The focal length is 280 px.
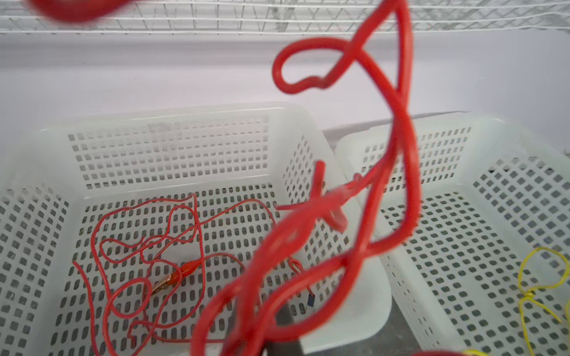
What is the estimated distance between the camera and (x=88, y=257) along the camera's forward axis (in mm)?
318

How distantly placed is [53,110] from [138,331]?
0.260m

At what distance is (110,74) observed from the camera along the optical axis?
0.299 m

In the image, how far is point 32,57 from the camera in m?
0.268

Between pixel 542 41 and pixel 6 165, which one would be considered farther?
pixel 542 41

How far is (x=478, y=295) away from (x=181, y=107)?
0.400 meters

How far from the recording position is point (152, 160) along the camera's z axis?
363 mm

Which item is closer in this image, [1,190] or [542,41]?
[1,190]

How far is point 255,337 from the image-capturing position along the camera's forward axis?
7.8 cm

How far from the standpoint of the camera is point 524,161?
39.0 centimetres

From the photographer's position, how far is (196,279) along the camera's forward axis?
1.053 feet

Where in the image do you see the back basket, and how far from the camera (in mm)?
[168, 114], 336 mm

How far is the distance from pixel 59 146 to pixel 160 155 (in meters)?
0.116

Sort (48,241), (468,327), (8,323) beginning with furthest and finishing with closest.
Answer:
(468,327) → (48,241) → (8,323)

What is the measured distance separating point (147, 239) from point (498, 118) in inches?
18.63

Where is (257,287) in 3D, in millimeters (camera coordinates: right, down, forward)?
(-10, 33, 97)

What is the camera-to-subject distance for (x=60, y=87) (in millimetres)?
296

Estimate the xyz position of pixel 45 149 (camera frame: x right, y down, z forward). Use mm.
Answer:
(-284, -31, 306)

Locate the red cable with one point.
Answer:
[387, 207]
